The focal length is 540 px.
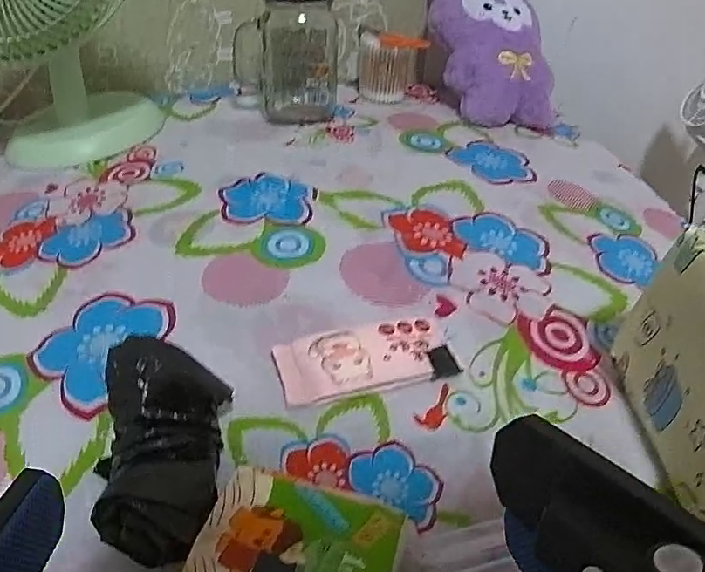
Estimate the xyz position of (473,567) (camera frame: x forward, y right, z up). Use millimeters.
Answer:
(188, 51, -109)

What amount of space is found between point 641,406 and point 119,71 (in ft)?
2.03

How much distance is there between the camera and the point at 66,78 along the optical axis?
1.457ft

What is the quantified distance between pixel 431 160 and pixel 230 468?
341mm

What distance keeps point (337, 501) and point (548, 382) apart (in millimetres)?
141

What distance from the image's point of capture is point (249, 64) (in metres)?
0.60

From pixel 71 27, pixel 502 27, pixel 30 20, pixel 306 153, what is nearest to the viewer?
pixel 30 20

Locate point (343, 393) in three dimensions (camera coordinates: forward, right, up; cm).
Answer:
(25.0, -0.4, -5.1)

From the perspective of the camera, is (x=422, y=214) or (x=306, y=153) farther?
(x=306, y=153)

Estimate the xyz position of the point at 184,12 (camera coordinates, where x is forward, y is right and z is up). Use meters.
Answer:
(0.544, -0.184, 0.321)

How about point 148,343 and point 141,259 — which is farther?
point 141,259

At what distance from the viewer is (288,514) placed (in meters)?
0.18

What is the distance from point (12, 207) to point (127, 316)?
0.646 feet

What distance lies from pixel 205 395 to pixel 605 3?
76.3 centimetres

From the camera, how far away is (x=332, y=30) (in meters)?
0.48

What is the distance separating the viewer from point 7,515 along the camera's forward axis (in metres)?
0.08

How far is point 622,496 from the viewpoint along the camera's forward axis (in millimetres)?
65

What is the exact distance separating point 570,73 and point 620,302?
511mm

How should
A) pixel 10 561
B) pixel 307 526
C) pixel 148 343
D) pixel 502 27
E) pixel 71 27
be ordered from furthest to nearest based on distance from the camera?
pixel 502 27 > pixel 71 27 > pixel 148 343 > pixel 307 526 > pixel 10 561

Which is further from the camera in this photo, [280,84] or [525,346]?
[280,84]

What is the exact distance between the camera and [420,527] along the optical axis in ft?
0.66

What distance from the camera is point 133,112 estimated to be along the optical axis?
48.5 centimetres

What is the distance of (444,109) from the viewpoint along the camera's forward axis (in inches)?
23.12
